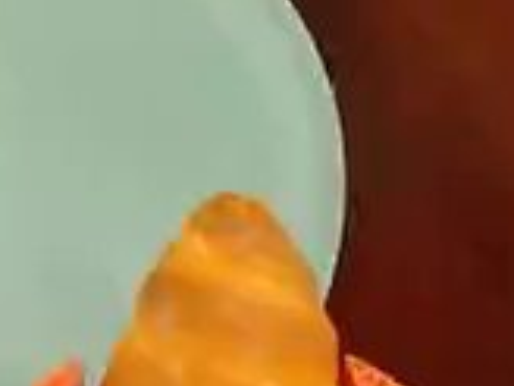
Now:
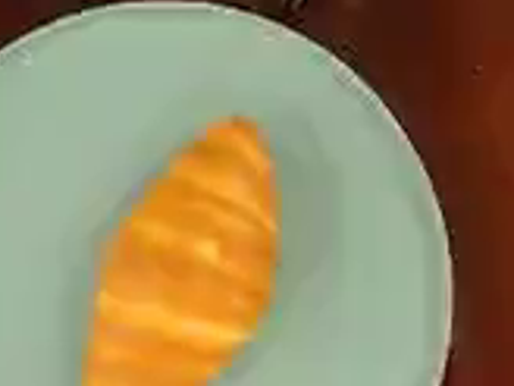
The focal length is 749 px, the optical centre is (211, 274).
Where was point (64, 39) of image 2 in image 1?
out of view
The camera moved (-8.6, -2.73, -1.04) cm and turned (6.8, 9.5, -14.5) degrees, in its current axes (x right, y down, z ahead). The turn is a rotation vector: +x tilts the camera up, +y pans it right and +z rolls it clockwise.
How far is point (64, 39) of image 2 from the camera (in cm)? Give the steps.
In image 1: out of view, so can't triangulate
Depth ≈ 33.8 cm
